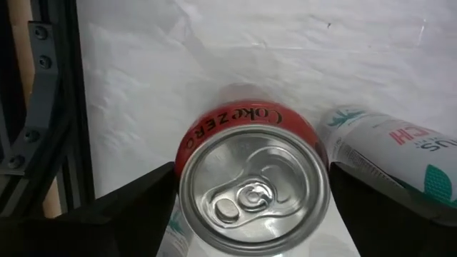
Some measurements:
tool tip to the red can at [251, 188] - 1.7 centimeters
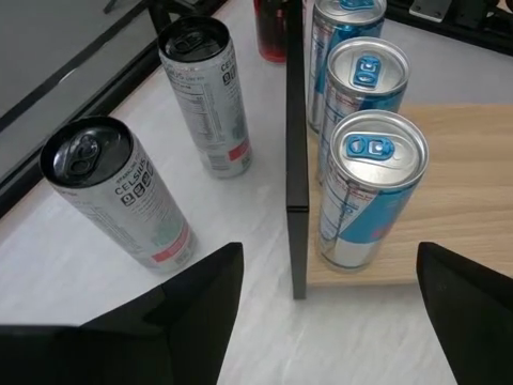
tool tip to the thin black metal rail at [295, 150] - 8.4 centimeters
